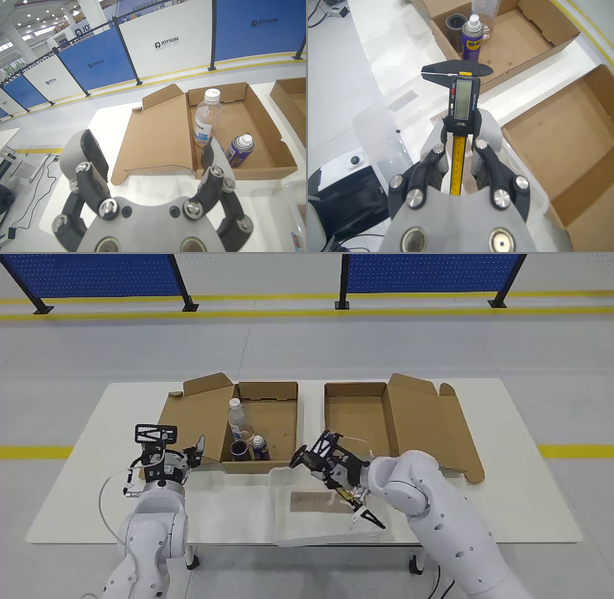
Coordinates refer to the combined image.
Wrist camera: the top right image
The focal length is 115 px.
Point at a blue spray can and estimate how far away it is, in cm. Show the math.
Location: (471, 40)
Edges: (462, 37), (482, 37)
Size in pixels = 482 − 462 = 20 px
Real size ≈ 4.1 cm
Distance from the camera = focal length × real size ÷ size in pixels = 115 × 4.1 ÷ 20 = 23.6 cm
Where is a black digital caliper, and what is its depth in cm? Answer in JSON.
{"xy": [463, 100], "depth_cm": 12.2}
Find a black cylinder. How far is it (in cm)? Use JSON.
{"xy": [454, 29], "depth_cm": 24.9}
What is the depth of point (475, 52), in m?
0.259
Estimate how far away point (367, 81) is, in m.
1.089
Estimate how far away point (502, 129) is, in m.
0.210
